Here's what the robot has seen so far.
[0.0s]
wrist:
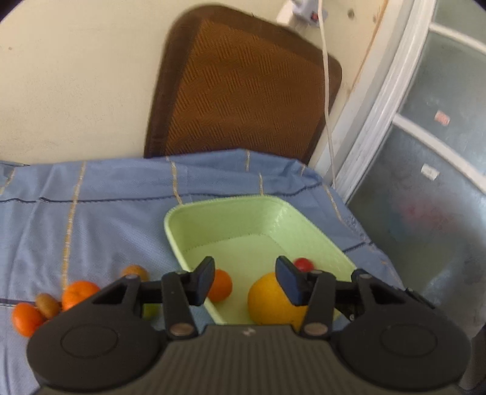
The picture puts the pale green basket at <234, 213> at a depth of twenty-seven centimetres.
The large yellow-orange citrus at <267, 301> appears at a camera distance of seventeen centimetres.
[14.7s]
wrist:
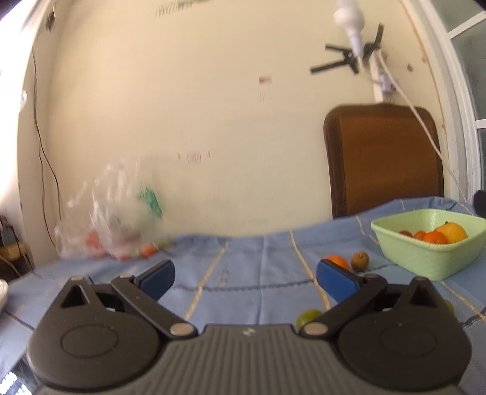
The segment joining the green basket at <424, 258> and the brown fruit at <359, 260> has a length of nine centimetres.
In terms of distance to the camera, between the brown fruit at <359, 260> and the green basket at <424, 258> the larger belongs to the brown fruit.
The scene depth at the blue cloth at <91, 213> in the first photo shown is twenty-four centimetres.
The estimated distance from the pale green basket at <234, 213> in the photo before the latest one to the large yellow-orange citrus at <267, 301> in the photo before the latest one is thirteen centimetres.
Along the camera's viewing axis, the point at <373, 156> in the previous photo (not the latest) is forty-six centimetres out.
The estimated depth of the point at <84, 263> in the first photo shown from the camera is eighteen centimetres.
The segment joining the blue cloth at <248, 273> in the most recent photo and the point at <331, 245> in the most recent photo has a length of eighteen centimetres.
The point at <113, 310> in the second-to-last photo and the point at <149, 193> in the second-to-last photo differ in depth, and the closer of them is the point at <113, 310> in the second-to-last photo.
